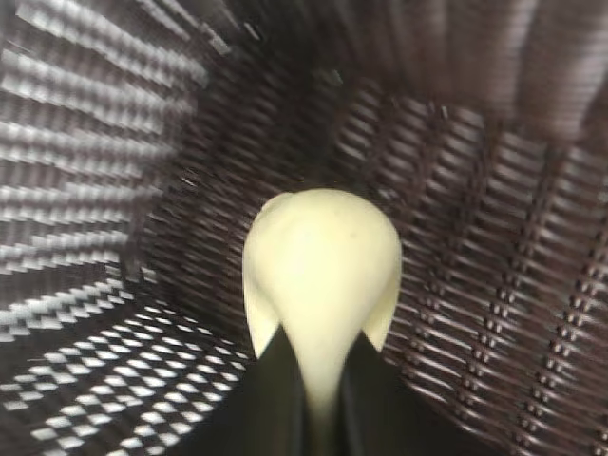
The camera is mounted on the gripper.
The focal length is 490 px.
[request] Please verify whether the lens is less than 6 cm from pixel (339, 390).
[reply] No.
[request] Camera distance of the woven wall near (494, 286) in cm?
[reply] 18.7
